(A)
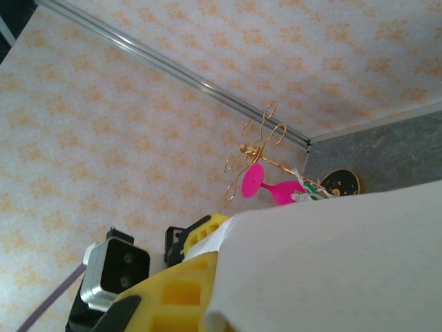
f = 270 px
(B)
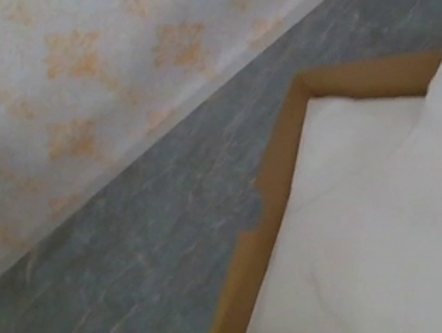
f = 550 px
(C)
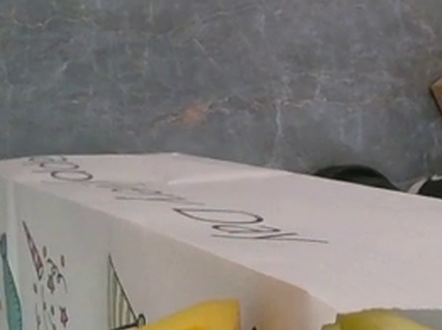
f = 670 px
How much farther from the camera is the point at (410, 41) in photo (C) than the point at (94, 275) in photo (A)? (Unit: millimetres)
304 mm
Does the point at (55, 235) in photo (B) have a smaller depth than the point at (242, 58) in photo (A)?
yep
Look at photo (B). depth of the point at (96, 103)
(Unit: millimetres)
552 mm
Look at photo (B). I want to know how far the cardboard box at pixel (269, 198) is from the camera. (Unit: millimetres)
367 mm
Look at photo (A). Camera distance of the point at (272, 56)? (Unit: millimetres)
669 mm
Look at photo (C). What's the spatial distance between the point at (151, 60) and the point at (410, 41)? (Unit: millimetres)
218 mm
